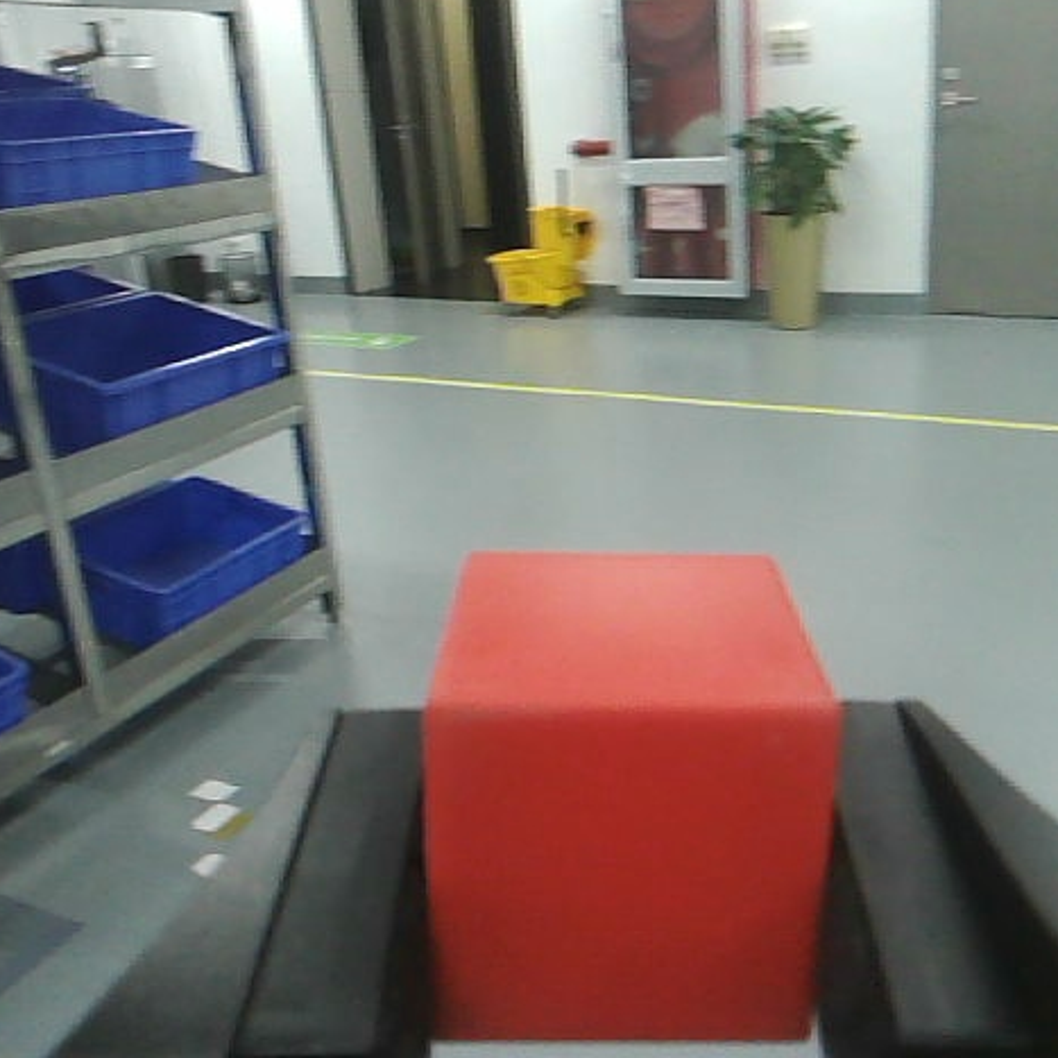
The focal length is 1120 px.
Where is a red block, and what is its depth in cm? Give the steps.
Location: (633, 712)
Opposite edges: (427, 796), (832, 796)
Apparent size = 832 − 427 = 405 px
True size ≈ 3.3 cm
Depth = focal length × true size / apparent size = 1120 × 3.3 / 405 = 9.1 cm
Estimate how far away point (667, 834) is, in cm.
9.1
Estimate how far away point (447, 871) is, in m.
0.092
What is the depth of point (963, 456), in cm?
318.4
